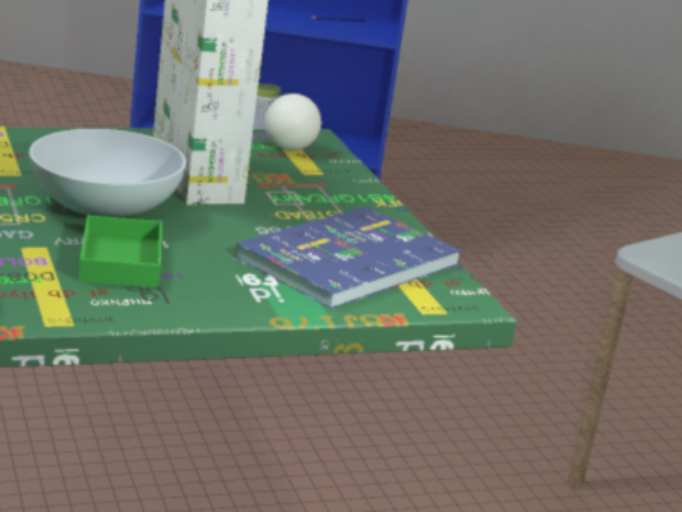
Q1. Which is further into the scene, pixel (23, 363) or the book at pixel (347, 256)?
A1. The book at pixel (347, 256).

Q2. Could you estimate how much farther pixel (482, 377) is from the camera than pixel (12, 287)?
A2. Approx. 1.64 meters.

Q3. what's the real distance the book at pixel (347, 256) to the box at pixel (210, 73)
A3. Approx. 0.24 meters.

